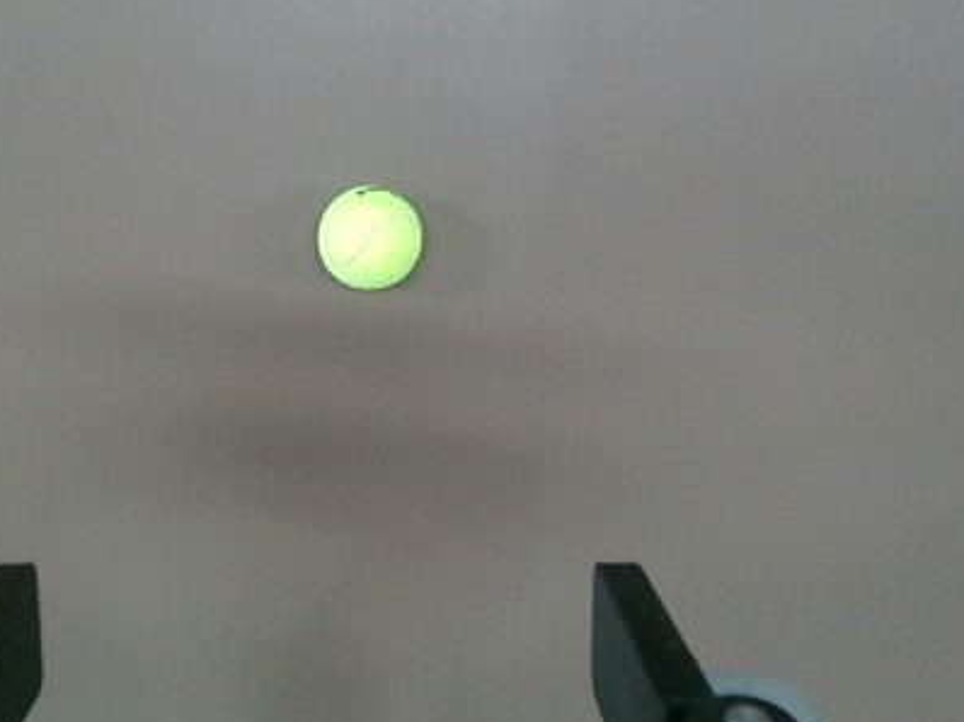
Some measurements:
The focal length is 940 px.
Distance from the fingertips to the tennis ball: 43 cm.
